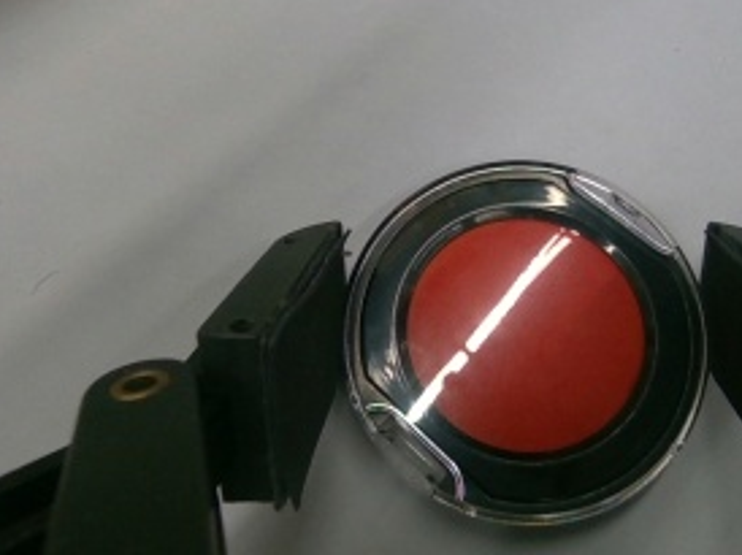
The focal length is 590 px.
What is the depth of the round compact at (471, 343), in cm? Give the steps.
True size ≈ 5.1 cm
Endpoints: (347, 343), (702, 343)
Apparent size = 702 − 347 = 355 px
Distance from the camera = focal length × true size / apparent size = 590 × 5.1 / 355 = 8.5 cm
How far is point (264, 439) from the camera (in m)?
0.065
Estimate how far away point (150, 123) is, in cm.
12.5
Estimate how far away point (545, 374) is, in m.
0.083
